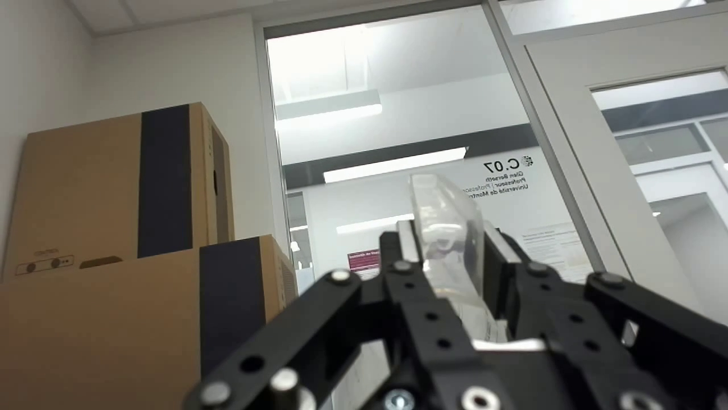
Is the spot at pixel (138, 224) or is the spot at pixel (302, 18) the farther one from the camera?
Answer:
spot at pixel (302, 18)
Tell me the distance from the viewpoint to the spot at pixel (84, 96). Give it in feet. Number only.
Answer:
6.6
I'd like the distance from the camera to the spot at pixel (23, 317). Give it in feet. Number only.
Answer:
3.4
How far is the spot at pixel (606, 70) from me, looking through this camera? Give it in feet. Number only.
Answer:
7.4
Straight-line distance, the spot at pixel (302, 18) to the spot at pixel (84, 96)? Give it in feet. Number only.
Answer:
4.1
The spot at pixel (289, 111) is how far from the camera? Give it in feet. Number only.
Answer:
8.0
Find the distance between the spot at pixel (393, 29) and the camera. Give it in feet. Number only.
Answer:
8.2
